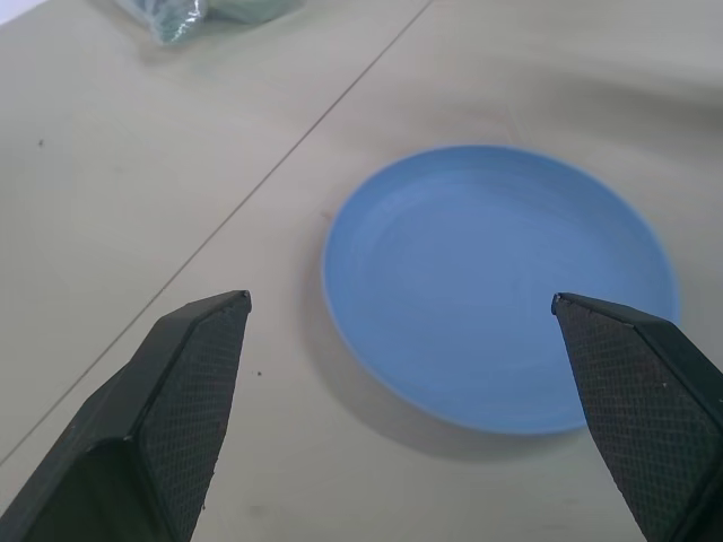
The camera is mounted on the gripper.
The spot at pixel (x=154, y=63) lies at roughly 17.1 inches from the camera.
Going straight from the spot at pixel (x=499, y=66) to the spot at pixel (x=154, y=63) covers 13.1 inches.
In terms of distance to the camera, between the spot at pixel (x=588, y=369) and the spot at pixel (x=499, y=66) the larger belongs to the spot at pixel (x=499, y=66).
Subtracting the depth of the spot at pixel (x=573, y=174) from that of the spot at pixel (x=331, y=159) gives 2.4 inches.
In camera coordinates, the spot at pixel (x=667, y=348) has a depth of 2.8 inches.
